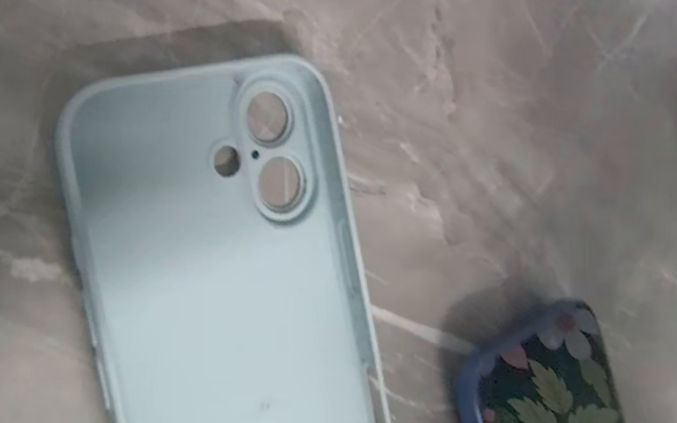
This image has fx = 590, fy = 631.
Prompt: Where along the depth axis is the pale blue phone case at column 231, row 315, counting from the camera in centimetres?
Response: 15.6 cm

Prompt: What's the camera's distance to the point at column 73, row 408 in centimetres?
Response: 13.3 cm

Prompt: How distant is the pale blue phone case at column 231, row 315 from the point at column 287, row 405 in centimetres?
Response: 3.0 cm

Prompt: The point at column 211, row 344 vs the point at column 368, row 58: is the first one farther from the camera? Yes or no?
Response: No

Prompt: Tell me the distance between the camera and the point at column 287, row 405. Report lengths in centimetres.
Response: 16.7 cm

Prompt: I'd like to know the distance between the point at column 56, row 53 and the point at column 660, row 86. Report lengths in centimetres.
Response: 27.1 cm

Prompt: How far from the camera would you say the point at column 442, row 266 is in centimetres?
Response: 20.3 cm

